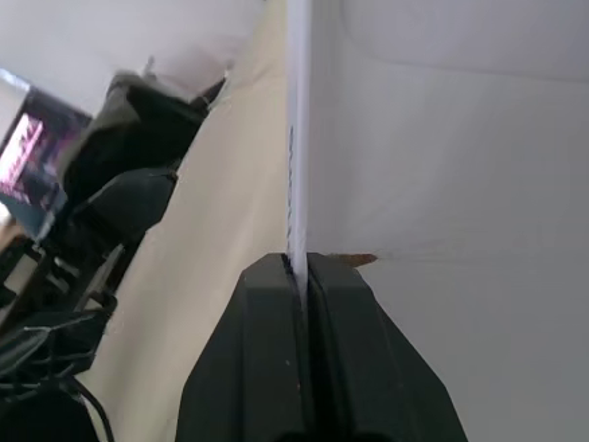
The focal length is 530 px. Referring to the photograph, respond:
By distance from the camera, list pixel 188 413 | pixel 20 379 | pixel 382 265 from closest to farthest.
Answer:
pixel 188 413
pixel 382 265
pixel 20 379

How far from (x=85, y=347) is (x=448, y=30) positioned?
0.621 ft

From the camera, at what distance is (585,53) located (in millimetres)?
152

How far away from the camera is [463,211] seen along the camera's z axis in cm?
12.5

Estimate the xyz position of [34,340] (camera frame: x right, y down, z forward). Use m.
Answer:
(-0.111, 0.051, 0.217)

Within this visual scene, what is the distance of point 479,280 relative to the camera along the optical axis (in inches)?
4.83

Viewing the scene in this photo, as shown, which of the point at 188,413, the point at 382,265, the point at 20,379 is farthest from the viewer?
the point at 20,379

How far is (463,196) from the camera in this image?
0.414 feet

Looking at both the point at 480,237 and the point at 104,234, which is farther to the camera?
the point at 104,234

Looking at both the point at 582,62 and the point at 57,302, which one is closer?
the point at 582,62

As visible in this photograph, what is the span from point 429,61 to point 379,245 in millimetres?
51

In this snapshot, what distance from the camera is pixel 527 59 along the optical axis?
0.146 m

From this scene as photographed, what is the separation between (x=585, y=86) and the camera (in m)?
0.149

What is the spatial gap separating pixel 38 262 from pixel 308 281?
198 mm

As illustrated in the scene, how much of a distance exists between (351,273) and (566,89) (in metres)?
0.101

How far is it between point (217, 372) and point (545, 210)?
100 mm

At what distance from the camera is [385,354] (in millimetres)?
67

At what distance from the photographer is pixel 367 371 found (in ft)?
0.212

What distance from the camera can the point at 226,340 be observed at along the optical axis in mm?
71

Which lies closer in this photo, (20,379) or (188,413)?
(188,413)

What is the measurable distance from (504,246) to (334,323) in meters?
0.072

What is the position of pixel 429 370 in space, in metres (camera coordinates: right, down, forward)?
(0.017, 0.019, 0.068)

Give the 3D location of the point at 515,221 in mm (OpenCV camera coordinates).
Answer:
(52, 0, 129)
